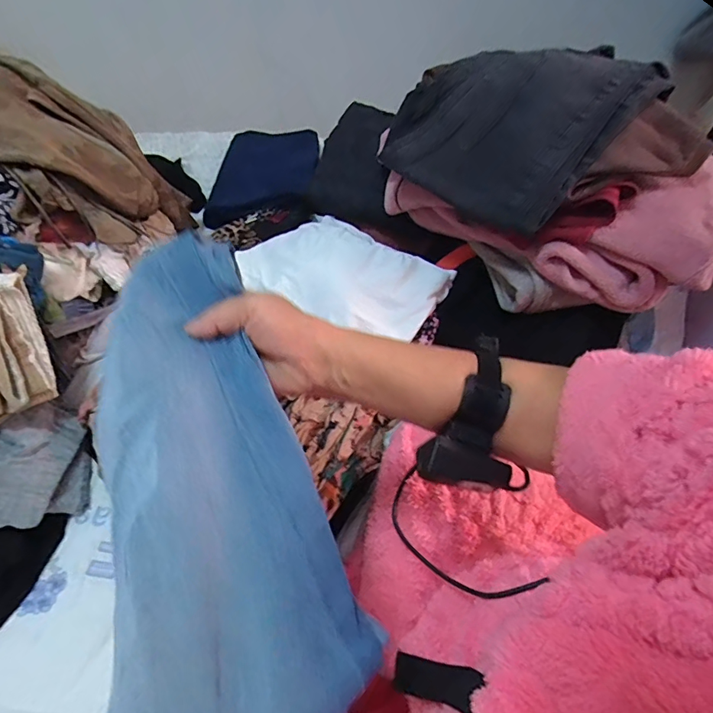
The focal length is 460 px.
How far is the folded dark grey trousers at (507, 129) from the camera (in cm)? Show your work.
Edge pixels: (407, 95), (670, 93)
Real size: about 38.2 cm
Apparent size = sqrt((670 - 407)^2 + (95 - 93)^2) = 263 px
Distance from the camera = focal length * real size / apparent size = 460 * 38.2 / 263 = 66.8 cm
